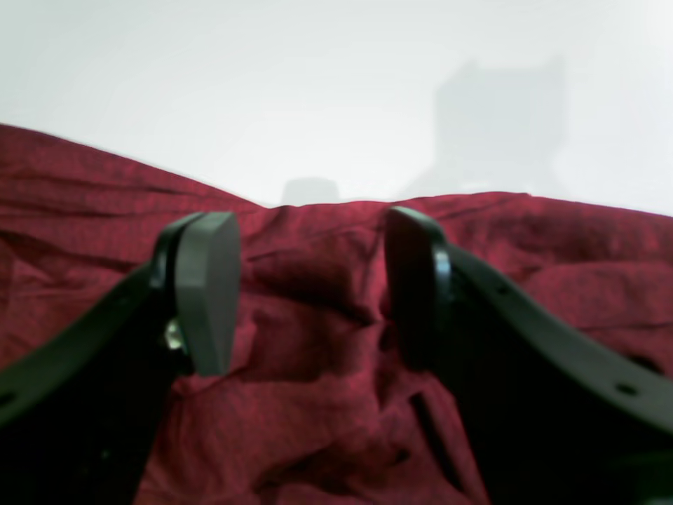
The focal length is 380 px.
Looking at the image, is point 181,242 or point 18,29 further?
point 18,29

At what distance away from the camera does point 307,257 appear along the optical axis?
0.550ft

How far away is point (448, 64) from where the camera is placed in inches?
6.60

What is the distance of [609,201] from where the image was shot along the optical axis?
159 mm

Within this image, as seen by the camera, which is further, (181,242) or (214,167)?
(214,167)

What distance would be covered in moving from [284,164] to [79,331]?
125mm

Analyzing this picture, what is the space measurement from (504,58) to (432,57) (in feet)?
0.10

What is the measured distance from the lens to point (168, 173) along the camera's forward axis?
0.595 feet

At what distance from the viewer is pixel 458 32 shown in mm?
167

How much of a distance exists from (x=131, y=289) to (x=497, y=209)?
0.14 metres

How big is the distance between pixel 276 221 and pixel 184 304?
0.09 meters

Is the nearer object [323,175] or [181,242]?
[181,242]

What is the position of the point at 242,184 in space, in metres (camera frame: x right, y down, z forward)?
(-0.045, -0.032, 0.178)

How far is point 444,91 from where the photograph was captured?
0.553 feet

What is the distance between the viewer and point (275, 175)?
6.95 inches

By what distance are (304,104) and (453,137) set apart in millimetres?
68

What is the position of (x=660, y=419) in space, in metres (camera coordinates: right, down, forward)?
(0.037, 0.019, 0.047)

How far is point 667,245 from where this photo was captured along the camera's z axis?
0.510ft

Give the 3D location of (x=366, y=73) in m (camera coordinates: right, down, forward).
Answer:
(0.013, -0.079, 0.172)

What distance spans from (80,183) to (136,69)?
6.5 centimetres

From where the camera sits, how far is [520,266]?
0.544 ft
